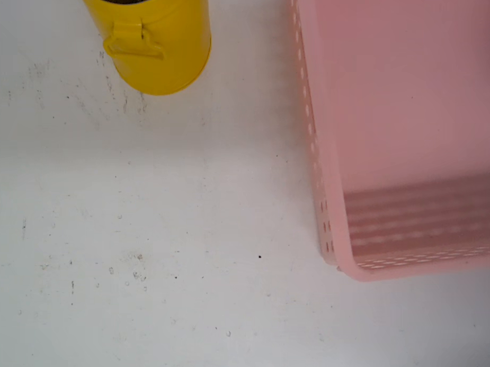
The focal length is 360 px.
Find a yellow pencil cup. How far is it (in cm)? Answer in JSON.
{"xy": [156, 33], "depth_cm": 23.1}
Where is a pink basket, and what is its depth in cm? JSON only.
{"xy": [445, 189], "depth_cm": 29.6}
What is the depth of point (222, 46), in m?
0.318
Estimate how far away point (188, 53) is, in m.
0.275
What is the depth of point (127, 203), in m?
0.314
